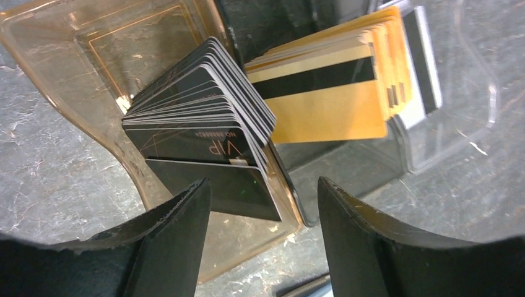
Q1. Along the tool's pointing axis, how far past the tip is the credit cards at x=204, y=117?
A1. 0.6 in

Q2. Is the credit cards at x=204, y=117 leftward or rightward of the gripper?
A. right
B. left
A2. B

